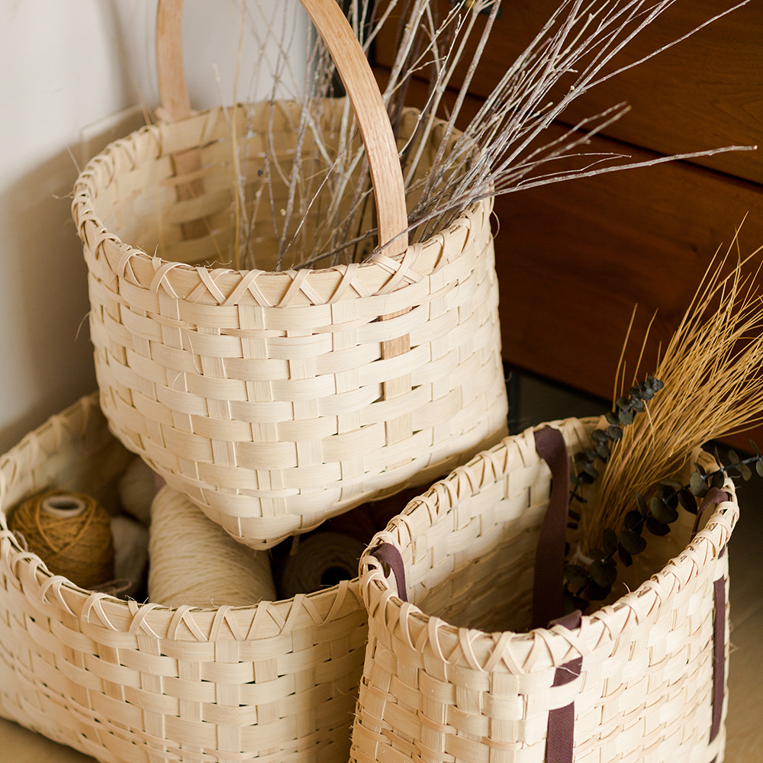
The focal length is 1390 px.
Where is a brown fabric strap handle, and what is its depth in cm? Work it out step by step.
Pixel: (552, 530)
Edge pixels: (547, 626), (556, 429)
Apparent size = sqrt((556 - 547)^2 + (626 - 429)^2) = 197 px
Real size: about 15.7 cm
Depth = focal length * real size / apparent size = 1390 * 15.7 / 197 = 110.8 cm
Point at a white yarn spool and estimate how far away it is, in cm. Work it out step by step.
Pixel: (201, 559)
Edge pixels: (151, 524), (273, 599)
Apparent size = sqrt((273 - 151)^2 + (599 - 524)^2) = 143 px
Real size: about 11.9 cm
Depth = focal length * real size / apparent size = 1390 * 11.9 / 143 = 115.7 cm
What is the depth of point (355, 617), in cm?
103.2
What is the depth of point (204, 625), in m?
1.00
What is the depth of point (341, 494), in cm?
105.9
